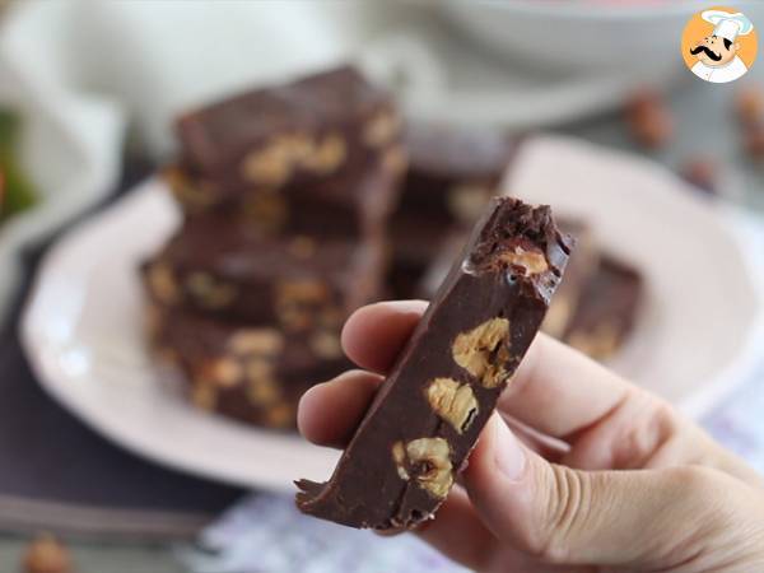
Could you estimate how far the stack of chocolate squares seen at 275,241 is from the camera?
48.6 cm
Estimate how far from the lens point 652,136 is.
62.6 cm
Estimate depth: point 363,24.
69.9 cm
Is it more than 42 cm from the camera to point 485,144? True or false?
True
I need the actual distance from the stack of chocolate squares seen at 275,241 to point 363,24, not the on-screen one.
23.5 cm
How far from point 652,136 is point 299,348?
20.9 cm
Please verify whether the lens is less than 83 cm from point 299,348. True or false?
True
